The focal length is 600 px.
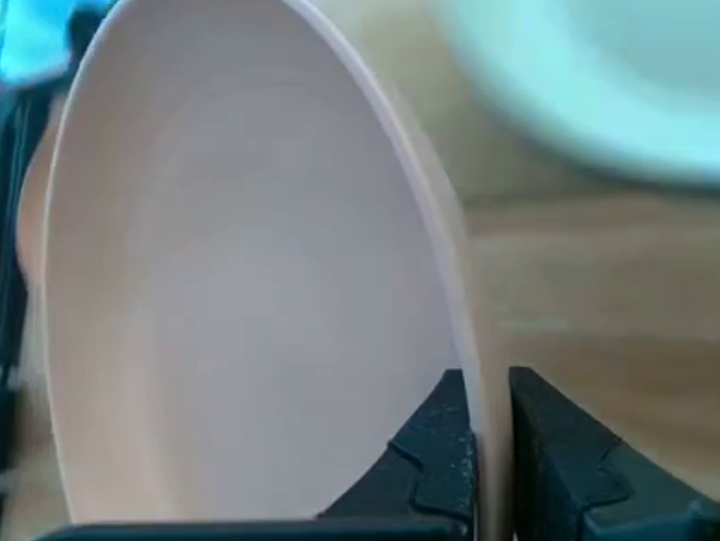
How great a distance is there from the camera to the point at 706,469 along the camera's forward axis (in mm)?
278

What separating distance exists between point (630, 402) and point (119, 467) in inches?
9.65

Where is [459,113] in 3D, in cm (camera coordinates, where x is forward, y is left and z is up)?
(39.4, -6.7, 10.3)

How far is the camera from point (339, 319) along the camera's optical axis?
6.05 inches

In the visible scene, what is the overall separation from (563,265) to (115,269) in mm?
235

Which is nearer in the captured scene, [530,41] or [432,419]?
[432,419]

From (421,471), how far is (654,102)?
1.042 feet

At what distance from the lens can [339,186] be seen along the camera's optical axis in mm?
147

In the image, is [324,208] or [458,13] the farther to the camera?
[458,13]

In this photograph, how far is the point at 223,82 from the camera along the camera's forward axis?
168mm

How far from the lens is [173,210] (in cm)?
20.2

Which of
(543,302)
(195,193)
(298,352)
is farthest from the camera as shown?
(543,302)

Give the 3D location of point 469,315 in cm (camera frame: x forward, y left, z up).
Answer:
(8.5, -1.6, -0.7)

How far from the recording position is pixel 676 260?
0.300 meters

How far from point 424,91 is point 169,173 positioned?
259 millimetres

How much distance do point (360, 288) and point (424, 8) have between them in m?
0.339

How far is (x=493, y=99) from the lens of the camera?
38.1 cm

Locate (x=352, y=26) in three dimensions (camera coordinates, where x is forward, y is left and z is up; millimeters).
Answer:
(463, 4, 184)

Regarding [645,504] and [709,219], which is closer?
[645,504]

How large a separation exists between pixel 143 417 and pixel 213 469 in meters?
0.039

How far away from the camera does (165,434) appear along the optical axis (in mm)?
213

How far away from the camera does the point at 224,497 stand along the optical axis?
19.2 centimetres

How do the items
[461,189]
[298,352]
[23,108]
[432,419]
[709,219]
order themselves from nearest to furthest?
[432,419] → [298,352] → [709,219] → [461,189] → [23,108]
